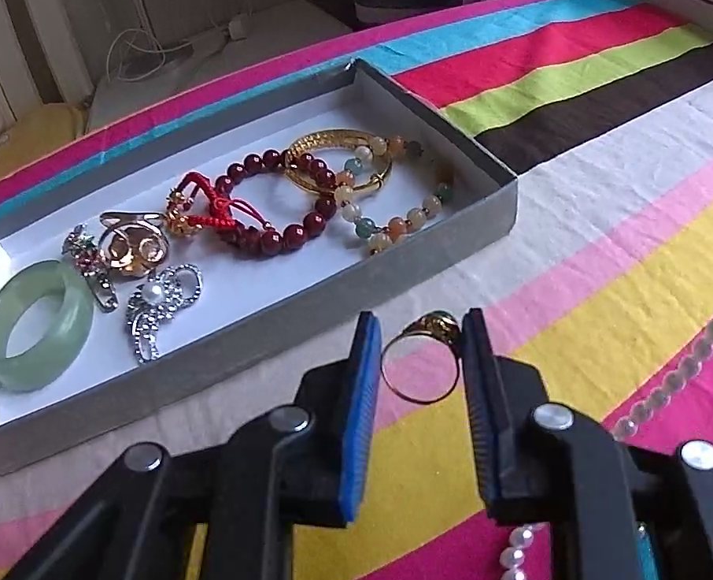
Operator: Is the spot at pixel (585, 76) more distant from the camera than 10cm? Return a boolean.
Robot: true
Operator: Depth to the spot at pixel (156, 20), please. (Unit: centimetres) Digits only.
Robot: 88.2
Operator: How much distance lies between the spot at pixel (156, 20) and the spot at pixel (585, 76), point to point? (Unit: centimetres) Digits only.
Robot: 94.7
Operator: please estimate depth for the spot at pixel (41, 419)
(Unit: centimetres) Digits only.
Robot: 16.6
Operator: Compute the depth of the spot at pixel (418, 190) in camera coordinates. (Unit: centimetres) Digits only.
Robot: 25.3
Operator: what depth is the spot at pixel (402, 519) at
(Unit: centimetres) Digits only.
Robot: 15.4
